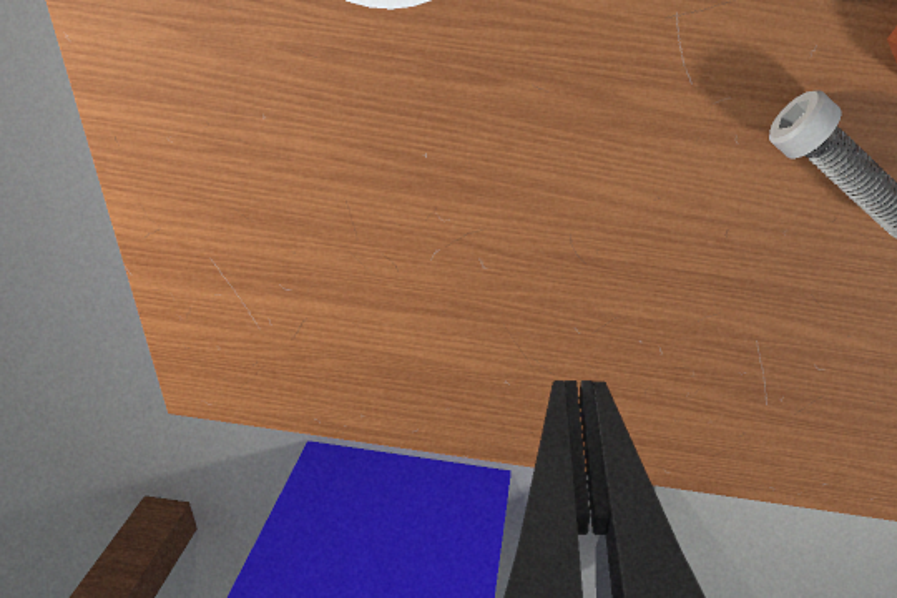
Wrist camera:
The bolt lies ahead of the gripper tips, along the gripper axis, by 7 in.
To reach the point at (502, 382), the hand has to go left.
Taken left-right from the claw, the bolt is located 6 in to the right.
The distance from the fingertips to the point at (754, 45) is 10 in.
Ignoring sideways offset, the point at (502, 382) is ahead of the fingertips along the tool axis by 9 in.
